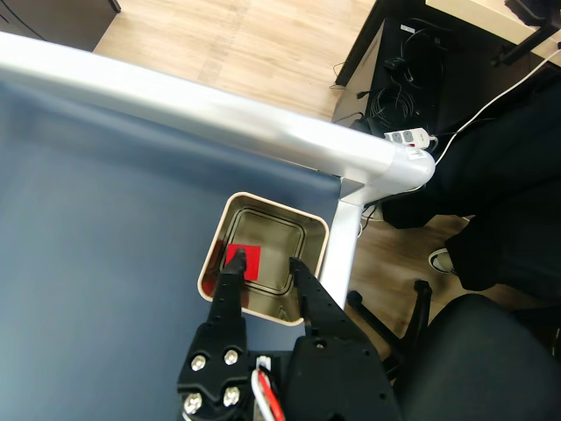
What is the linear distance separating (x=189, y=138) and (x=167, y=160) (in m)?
0.038

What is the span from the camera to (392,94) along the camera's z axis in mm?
553

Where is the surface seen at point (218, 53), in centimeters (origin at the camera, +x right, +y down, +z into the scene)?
(-23.9, -67.9, 92.6)

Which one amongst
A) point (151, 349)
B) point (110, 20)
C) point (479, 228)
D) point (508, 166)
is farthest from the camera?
point (110, 20)

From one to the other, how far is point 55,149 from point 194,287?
0.231m

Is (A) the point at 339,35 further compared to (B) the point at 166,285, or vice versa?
(A) the point at 339,35

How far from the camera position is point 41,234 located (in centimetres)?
23.3

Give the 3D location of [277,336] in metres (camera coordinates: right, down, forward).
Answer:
(0.004, 0.135, 0.232)

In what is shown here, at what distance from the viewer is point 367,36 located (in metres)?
0.657

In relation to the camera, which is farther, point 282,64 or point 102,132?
point 282,64

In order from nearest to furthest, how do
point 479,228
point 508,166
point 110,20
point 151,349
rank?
point 151,349, point 508,166, point 479,228, point 110,20

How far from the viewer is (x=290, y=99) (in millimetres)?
913

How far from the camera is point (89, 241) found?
236mm

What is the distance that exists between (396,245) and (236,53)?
43.10 inches

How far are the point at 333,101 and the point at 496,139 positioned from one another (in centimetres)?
63.3

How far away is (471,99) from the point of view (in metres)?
0.475

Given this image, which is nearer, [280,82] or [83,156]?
[83,156]

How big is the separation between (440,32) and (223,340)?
83.0 centimetres

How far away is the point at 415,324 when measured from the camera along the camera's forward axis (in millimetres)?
813

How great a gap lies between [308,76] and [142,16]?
77.9cm

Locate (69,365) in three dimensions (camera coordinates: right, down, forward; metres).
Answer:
(-0.198, 0.149, 0.204)

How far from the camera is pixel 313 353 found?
0.080 metres

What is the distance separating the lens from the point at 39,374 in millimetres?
198
